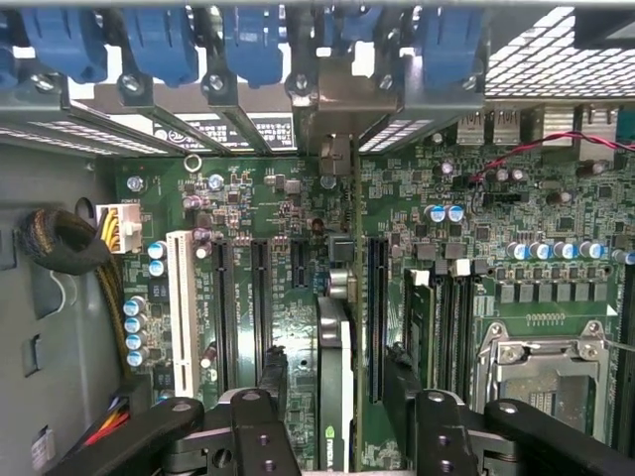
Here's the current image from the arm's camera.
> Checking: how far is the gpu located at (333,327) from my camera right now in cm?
14.5 cm
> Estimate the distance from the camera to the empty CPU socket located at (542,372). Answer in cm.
21.5 cm
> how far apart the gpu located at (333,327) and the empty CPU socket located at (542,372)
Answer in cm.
14.4 cm
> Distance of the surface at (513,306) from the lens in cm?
21.4 cm
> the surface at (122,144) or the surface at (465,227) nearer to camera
The surface at (122,144)
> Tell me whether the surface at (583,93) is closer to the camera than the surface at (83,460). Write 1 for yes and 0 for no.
0
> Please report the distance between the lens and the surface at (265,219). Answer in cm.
20.5 cm
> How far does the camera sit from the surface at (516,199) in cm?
19.8 cm
